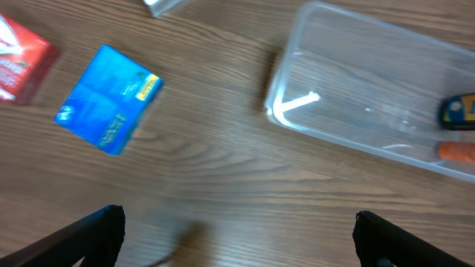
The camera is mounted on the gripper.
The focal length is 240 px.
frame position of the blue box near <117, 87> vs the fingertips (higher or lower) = higher
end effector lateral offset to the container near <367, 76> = right: 7.4 inches
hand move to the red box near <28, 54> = left: 9.7 inches / up: 1.3 inches / forward: 8.7 inches
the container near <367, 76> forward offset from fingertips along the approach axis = 11.1 inches
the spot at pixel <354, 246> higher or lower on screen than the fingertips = lower
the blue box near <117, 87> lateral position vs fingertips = left: 5.7 inches
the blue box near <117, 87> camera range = 11.4 inches
